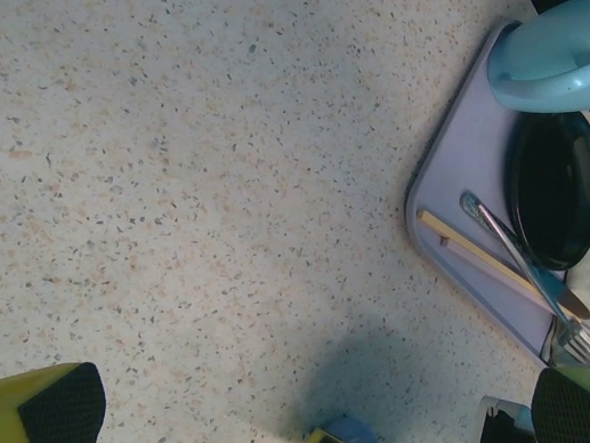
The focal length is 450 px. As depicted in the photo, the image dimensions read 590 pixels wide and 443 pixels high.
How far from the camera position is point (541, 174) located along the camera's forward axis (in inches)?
14.93

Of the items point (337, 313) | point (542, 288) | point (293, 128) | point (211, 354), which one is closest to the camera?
point (211, 354)

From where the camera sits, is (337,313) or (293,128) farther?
(337,313)

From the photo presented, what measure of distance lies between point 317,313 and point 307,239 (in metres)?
0.048

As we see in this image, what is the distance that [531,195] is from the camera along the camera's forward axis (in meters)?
0.371

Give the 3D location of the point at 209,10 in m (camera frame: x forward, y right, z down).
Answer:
(0.237, -0.045, -0.112)

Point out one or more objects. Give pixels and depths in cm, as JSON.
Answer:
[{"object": "tray", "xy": [459, 179], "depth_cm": 33.9}, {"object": "stick", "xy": [493, 259], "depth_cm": 35.2}, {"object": "fork", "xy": [527, 271], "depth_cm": 36.9}]

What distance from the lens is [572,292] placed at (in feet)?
1.363

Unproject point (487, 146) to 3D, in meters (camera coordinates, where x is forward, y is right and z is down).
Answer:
(0.356, 0.157, -0.061)

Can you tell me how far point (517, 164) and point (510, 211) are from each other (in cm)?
4.4

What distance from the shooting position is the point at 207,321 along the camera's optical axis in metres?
0.242

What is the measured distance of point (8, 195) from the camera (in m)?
0.194

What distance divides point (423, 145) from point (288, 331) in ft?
0.548

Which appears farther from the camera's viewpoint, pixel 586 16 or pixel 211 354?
pixel 586 16

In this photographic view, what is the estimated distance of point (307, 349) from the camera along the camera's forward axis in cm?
27.6

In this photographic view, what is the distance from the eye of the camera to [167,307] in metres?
0.231

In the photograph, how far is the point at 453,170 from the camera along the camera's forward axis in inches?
13.17

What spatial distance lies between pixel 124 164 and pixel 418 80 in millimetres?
213
